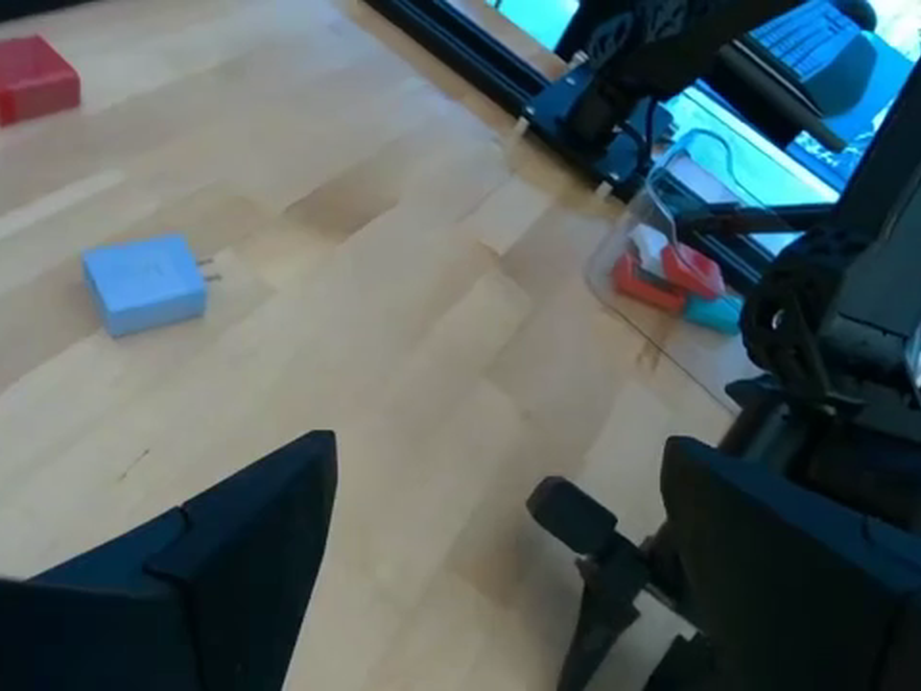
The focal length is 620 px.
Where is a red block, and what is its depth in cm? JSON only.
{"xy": [14, 73], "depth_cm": 39.2}
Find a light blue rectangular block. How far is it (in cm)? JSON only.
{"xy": [141, 275], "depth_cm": 35.0}
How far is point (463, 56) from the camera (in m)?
0.65
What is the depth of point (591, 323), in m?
0.52
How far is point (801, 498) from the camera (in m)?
0.08
